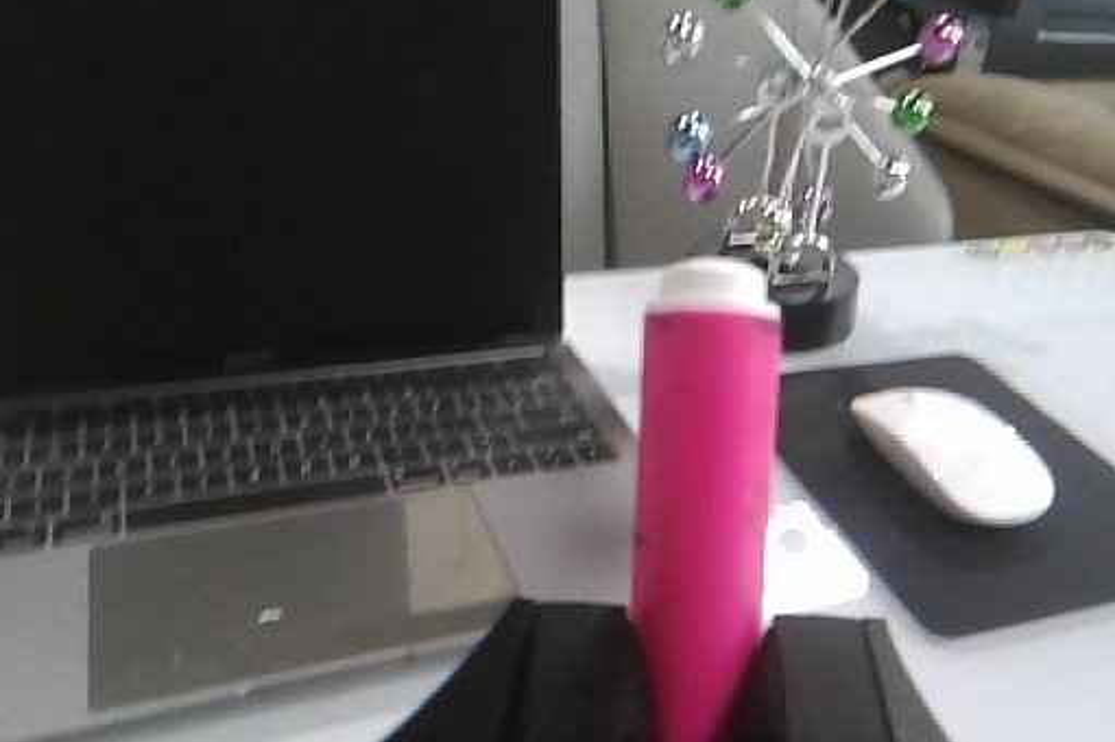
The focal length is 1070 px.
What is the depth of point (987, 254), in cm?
78.4
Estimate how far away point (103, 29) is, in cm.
42.9
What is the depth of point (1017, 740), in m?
0.371
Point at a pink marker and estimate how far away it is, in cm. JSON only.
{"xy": [710, 383], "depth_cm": 10.3}
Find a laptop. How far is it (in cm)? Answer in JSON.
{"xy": [308, 433], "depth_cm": 46.4}
